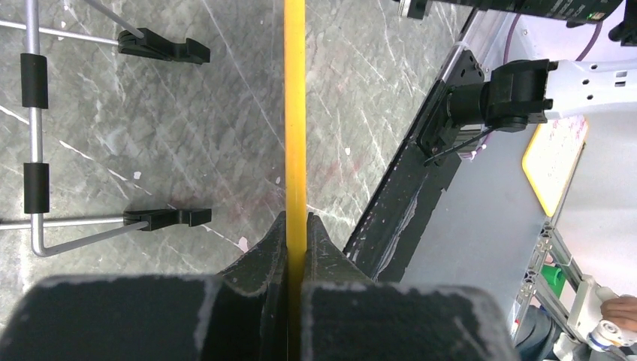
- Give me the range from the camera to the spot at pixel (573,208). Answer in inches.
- 46.0in.
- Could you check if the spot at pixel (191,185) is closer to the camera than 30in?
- Yes.
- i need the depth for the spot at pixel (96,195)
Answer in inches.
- 10.9in.
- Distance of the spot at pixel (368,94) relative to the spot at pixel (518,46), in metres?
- 0.420m.
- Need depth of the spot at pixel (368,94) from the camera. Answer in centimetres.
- 43.9cm.
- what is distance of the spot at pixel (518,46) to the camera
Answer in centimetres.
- 64.2cm.
